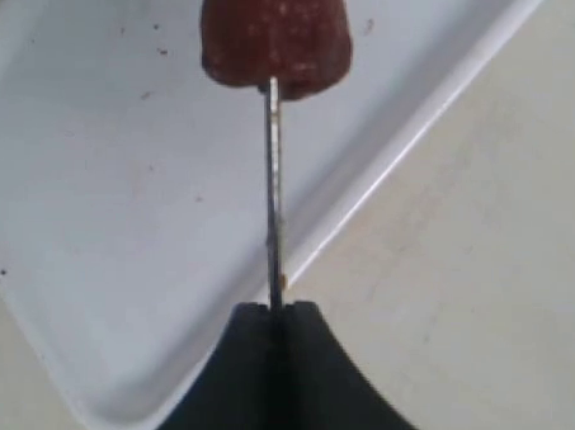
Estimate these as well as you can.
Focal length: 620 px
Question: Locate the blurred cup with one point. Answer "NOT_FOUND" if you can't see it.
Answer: NOT_FOUND

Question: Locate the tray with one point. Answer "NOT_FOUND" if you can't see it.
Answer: (78, 189)

